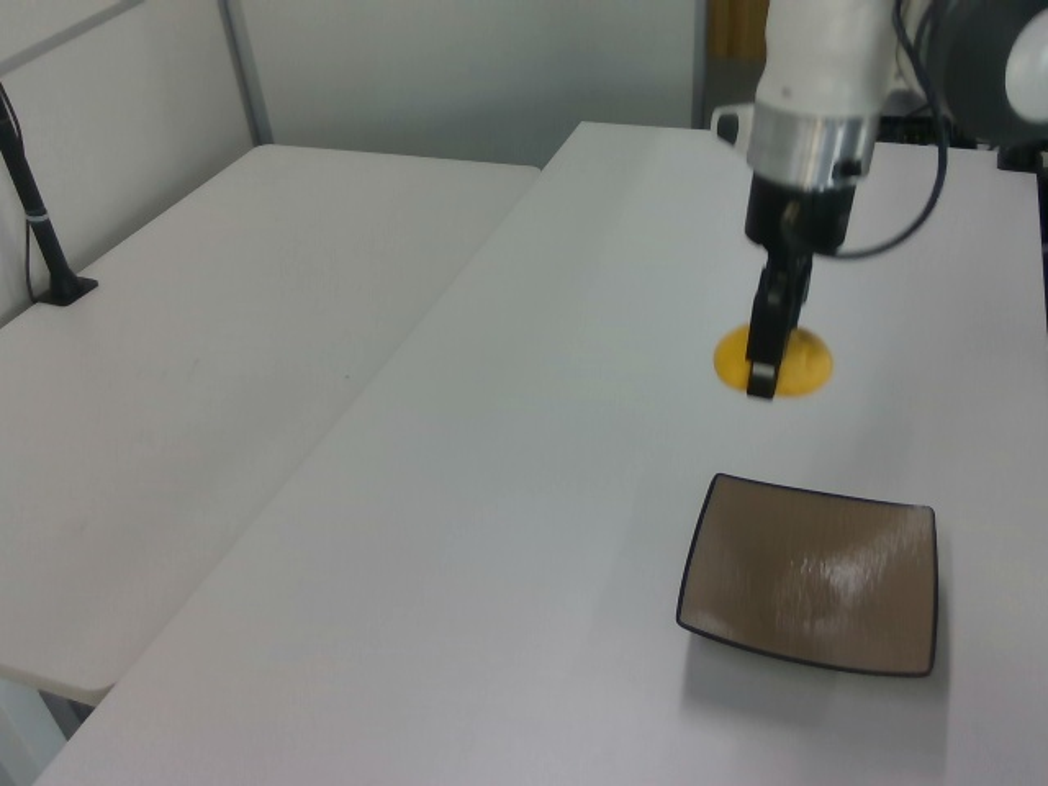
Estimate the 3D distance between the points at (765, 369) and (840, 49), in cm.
24.6
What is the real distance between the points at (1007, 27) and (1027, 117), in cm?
5.5
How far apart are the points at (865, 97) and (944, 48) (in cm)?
6.6
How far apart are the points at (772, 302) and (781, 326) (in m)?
0.021
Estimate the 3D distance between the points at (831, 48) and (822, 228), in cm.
12.9
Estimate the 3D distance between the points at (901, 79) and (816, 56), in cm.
7.9
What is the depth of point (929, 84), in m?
0.641
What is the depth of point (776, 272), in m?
0.744
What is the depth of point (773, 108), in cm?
69.5
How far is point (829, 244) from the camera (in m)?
0.732
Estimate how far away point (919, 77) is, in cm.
65.6
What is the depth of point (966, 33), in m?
0.594
